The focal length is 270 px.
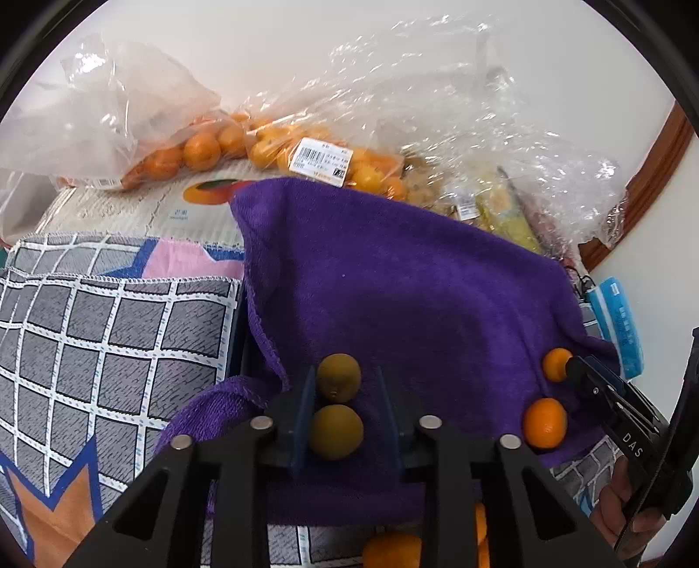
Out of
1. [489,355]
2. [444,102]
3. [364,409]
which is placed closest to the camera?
[364,409]

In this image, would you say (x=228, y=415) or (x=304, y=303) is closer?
(x=228, y=415)

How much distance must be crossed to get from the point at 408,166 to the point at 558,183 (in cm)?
18.9

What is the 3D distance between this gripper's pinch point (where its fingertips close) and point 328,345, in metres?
0.030

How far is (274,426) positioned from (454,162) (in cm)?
28.8

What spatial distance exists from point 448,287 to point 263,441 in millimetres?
189

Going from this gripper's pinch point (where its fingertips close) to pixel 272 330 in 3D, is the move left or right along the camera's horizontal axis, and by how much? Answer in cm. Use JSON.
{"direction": "left", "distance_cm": 3.9}

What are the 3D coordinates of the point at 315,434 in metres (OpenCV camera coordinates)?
(-0.013, 0.059, 0.111)

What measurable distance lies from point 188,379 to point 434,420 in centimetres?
11.8

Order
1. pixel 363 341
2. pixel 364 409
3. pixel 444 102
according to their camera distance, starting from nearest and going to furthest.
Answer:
pixel 364 409 < pixel 363 341 < pixel 444 102

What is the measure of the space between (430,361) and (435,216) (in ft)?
0.390

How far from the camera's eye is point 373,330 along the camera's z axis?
0.170 m

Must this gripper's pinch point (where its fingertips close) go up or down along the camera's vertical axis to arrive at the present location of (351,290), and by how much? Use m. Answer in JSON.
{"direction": "up", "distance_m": 0.044}

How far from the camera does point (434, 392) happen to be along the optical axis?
15.8 cm

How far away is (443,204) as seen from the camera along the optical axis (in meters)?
0.242

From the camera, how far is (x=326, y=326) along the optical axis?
0.163m

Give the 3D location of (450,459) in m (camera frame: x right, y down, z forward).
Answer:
(0.028, 0.041, 0.058)

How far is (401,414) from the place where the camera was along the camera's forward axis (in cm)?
8.0

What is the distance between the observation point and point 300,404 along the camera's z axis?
3.38 inches

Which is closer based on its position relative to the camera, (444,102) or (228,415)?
(228,415)

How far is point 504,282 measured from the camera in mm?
240

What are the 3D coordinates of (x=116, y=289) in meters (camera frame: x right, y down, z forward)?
(-0.153, -0.010, 0.132)

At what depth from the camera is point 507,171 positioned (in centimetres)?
24.2

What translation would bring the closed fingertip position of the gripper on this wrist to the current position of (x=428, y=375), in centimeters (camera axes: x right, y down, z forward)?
(5.5, 1.2, 3.3)

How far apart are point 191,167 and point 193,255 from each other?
11.7 centimetres

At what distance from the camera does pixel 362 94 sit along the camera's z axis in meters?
0.200

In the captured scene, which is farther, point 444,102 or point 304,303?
point 444,102
